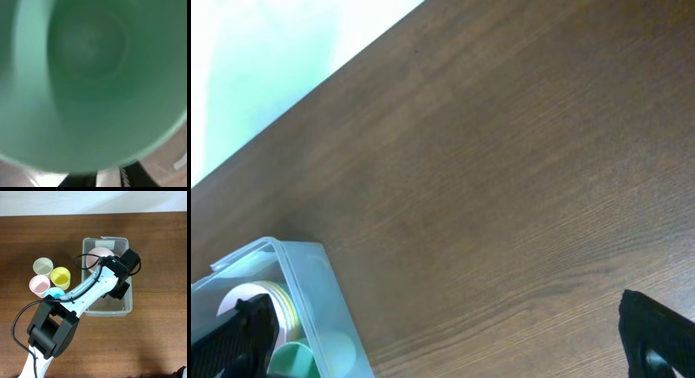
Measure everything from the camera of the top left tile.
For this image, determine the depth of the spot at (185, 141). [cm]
14.2 centimeters or so.
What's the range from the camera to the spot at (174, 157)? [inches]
Looks like 5.8 inches.
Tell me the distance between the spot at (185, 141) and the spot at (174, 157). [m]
They're about 0.019 meters apart.
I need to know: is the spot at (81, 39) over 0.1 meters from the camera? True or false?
true
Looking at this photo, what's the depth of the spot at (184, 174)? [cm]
About 15.2 centimeters.
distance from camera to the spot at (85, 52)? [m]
0.136 meters.
